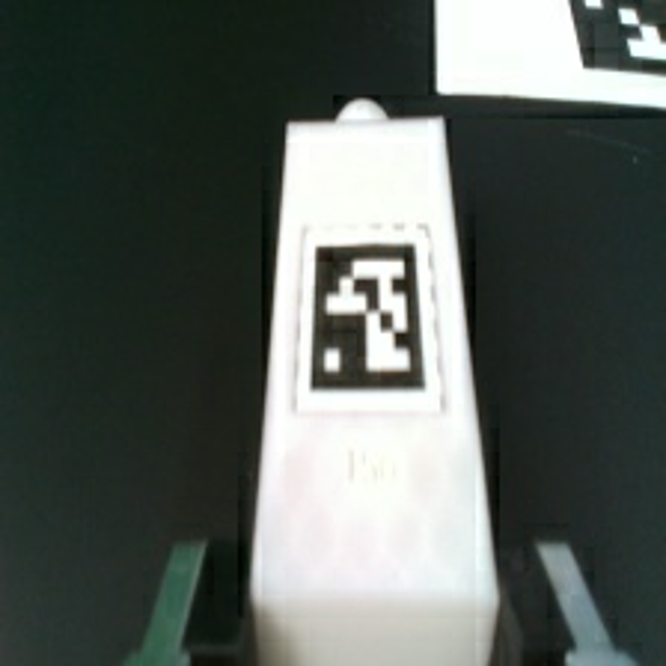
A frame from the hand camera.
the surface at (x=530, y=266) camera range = 13 cm
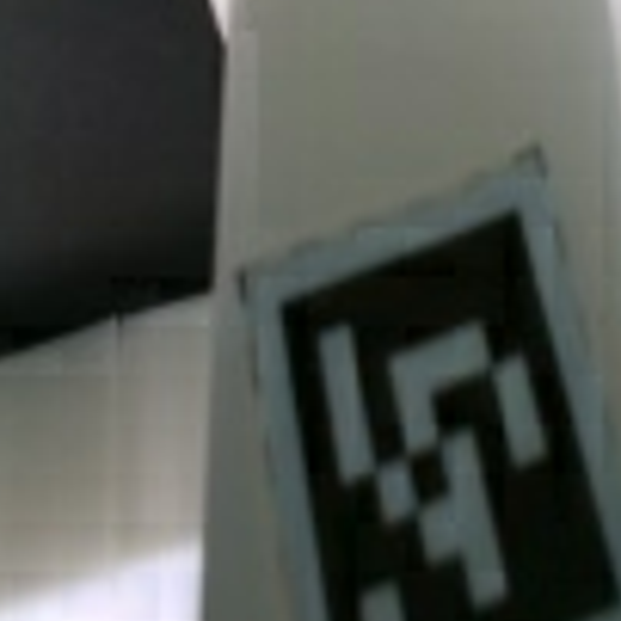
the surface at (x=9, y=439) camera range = 17 cm
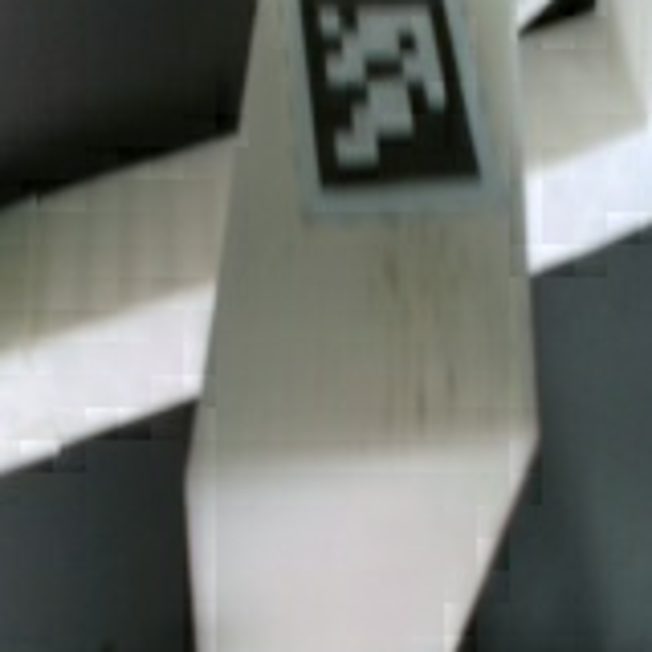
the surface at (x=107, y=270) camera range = 16 cm
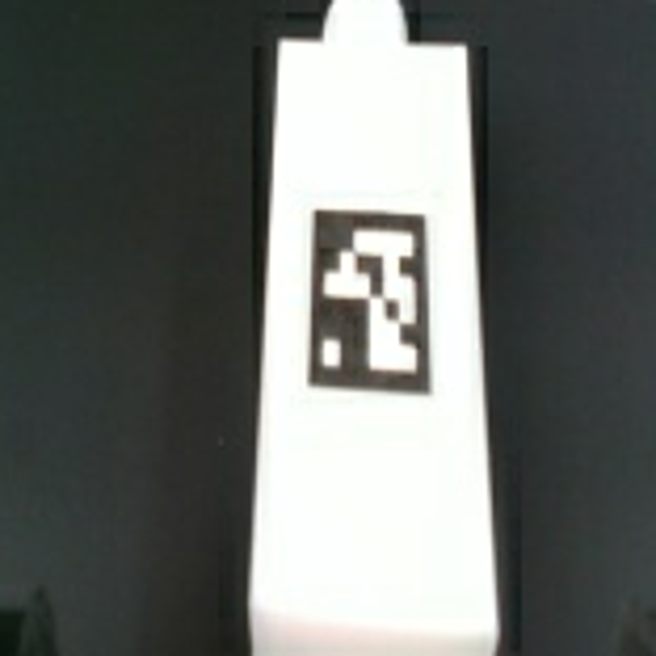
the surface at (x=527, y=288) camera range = 15 cm
